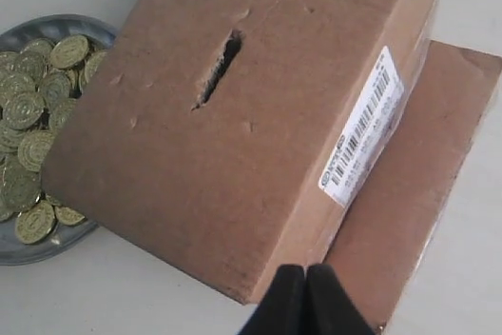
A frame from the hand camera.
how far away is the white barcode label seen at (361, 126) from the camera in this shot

242 mm.

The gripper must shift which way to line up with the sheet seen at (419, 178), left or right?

Right.

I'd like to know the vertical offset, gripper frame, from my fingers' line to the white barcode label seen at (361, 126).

Up: 9 mm.

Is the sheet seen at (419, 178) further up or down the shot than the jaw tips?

Up.

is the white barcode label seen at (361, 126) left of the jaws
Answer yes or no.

No.

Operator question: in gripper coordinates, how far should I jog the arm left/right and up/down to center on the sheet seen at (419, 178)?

Right: 80 mm, down: 41 mm.

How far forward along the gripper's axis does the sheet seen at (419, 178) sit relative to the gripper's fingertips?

185 mm.

